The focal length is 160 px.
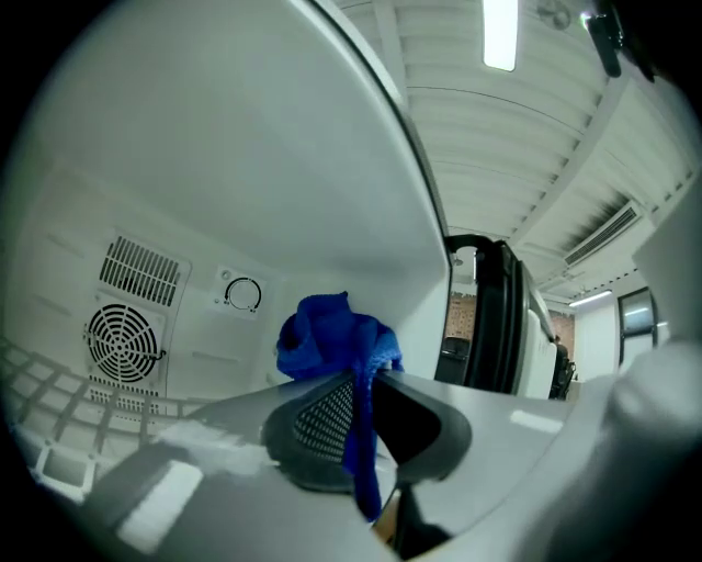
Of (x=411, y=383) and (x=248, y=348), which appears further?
(x=248, y=348)

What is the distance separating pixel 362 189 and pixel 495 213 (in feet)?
8.656

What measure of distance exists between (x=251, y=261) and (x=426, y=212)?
0.201 meters

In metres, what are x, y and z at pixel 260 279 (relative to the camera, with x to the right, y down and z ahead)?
(-0.127, -0.009, 0.200)

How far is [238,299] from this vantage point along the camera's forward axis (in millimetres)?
179

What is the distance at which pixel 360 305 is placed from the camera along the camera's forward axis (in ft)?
0.469

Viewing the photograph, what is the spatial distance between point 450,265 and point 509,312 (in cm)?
5.5

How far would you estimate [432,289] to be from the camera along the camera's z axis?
4.55 inches

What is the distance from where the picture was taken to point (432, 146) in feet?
4.183

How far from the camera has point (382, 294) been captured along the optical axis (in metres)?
0.134

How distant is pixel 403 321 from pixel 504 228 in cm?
288.5

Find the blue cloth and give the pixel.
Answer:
(328, 340)

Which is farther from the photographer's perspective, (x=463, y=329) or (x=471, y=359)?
(x=463, y=329)

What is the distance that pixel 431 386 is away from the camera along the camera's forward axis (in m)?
0.074

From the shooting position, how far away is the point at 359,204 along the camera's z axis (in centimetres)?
6.7

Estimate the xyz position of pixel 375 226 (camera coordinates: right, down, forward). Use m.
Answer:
(0.009, -0.029, 0.079)

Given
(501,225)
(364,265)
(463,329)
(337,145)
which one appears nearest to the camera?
(337,145)

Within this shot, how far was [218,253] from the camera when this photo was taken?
0.157 metres
